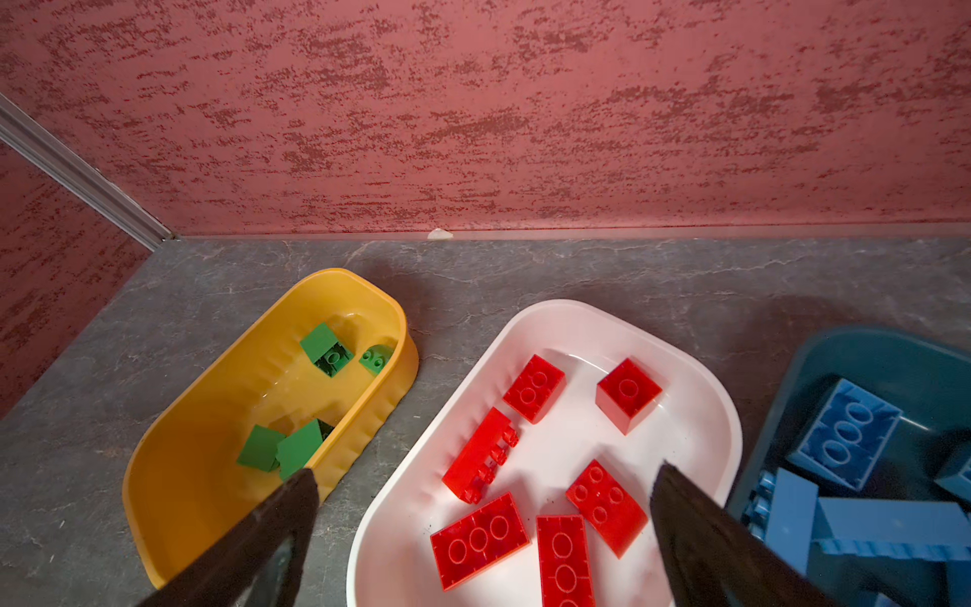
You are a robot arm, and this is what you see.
**Question:** A person stands in front of the camera, facing it. Which of their hands, right or left, is farther from the dark teal tub near (x=866, y=347)?
**Answer:** Right

**Question:** If the robot shifts sideways to the camera's right, does it go toward or away from the dark teal tub near (x=866, y=347)?
**Answer:** Toward

